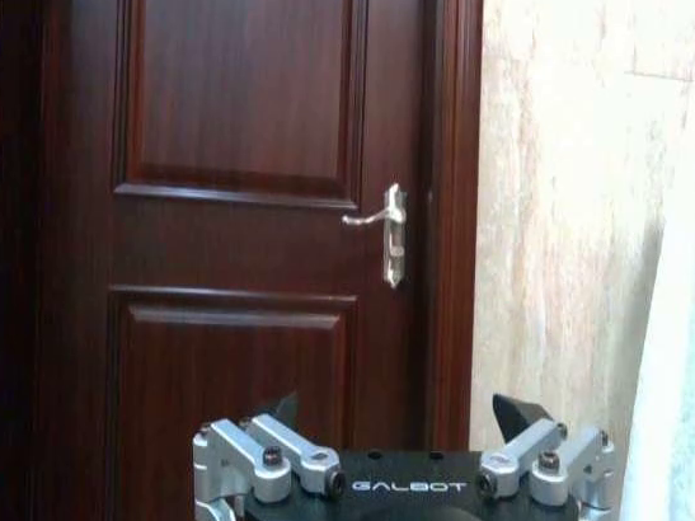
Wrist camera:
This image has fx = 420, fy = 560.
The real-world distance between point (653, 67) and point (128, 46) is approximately 966 millimeters.
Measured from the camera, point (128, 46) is 774 millimeters away.
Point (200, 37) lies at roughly 783 millimeters from the camera.
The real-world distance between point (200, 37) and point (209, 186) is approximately 207 millimeters.
